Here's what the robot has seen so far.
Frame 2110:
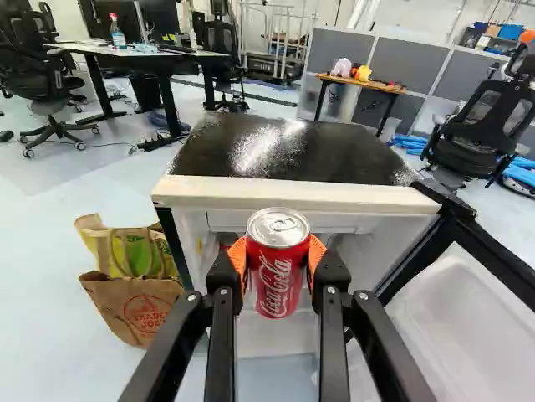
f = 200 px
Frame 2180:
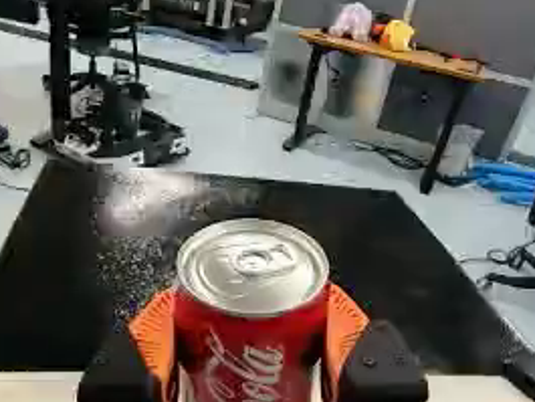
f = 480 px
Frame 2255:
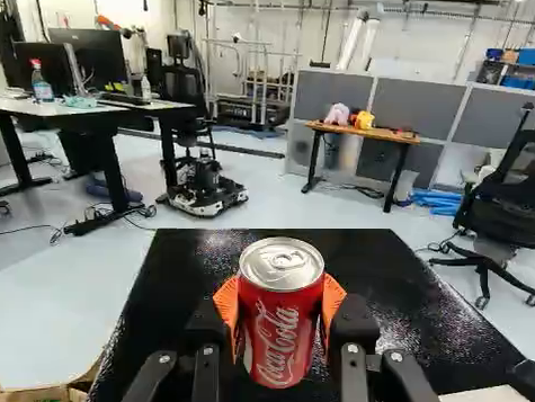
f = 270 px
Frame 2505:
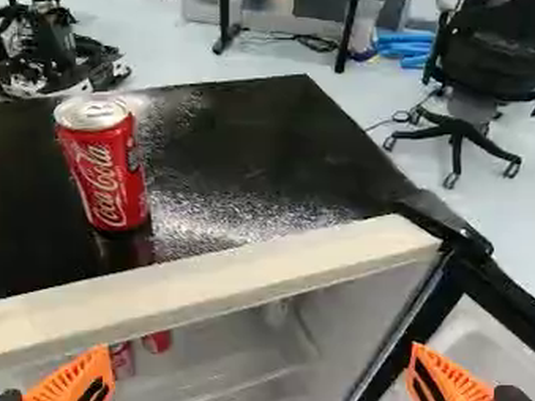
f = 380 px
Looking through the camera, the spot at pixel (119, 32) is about 304.0 cm away.
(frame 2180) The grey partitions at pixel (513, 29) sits 295.3 cm from the camera.
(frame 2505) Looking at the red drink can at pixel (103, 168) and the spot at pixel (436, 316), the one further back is the spot at pixel (436, 316).
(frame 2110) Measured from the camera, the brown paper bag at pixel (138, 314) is 71.1 cm away.
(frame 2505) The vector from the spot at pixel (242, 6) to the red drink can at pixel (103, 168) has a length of 322.2 cm.
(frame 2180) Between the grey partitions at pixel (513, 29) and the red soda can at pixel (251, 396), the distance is 331.6 cm.
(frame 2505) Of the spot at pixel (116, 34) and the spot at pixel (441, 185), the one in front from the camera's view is the spot at pixel (441, 185).
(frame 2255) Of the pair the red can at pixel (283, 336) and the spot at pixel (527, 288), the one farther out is the spot at pixel (527, 288).
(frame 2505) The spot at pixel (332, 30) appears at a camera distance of 318.3 cm.
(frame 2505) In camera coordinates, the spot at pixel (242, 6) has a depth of 319.9 cm.
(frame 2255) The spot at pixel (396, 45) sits 680.6 cm from the camera.
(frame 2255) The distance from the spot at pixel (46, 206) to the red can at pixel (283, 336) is 273.2 cm.
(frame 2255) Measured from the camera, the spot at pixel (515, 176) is 147.9 cm away.
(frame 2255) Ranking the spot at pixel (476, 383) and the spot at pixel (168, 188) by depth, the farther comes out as the spot at pixel (168, 188).
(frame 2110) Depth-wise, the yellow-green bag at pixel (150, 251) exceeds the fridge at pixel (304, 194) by 62.0 cm.
